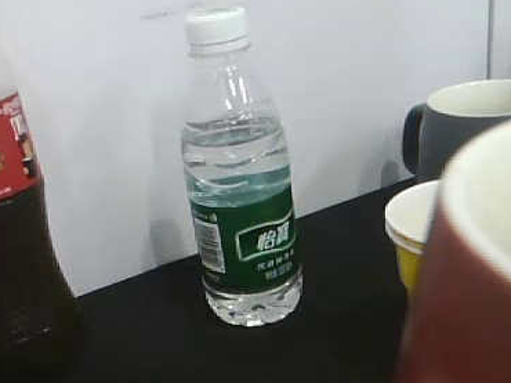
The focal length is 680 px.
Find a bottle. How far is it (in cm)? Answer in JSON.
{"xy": [234, 147], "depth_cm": 35.5}
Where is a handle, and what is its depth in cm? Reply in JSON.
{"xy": [415, 118], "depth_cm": 49.0}
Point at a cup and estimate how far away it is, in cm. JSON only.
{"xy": [424, 154], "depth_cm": 45.5}
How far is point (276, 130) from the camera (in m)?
0.36
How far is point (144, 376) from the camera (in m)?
0.37
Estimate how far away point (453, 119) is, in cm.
42.3
